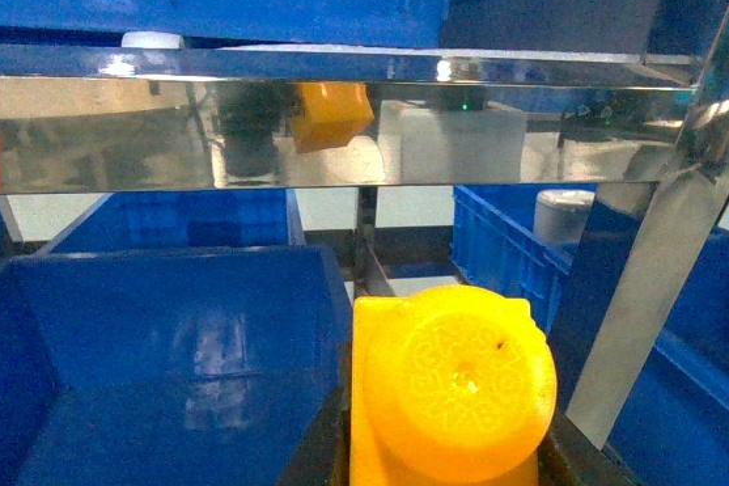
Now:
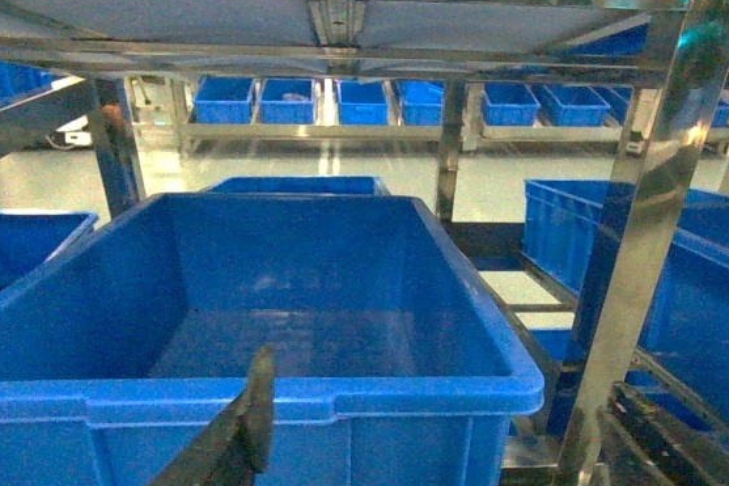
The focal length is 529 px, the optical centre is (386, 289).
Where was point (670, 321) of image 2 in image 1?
hidden
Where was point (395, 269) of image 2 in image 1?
[306, 327]
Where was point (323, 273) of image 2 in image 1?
[223, 337]
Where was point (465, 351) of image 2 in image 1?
out of view
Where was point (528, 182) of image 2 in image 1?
[456, 186]
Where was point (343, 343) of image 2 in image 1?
[248, 428]
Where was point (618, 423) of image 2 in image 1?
on the gripper
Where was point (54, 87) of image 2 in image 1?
out of view
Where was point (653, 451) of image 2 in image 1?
on the gripper
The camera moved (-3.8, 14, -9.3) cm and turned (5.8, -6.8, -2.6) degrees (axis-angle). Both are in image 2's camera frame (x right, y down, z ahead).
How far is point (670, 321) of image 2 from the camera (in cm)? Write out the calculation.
Match in image 1: hidden, so can't triangulate
Depth by eye ≈ 64.8 cm
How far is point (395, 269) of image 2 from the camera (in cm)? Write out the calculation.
Match in image 1: (306, 327)
Lens distortion: small
Without the rotation = (306, 327) rotated by (-5.8, 6.8, 2.6) degrees = (366, 378)
Parallax in y = 378 − 269 = 109 px
Pixels from centre = 378 − 289 = 89 px
Depth = (focal length × move down − pixels from centre × move ahead) / parallax = (529 × 14 − 89 × (-9.3)) / 109 = (7406 − (-827.7)) / 109 = 8233.7 / 109 = 75.5 cm
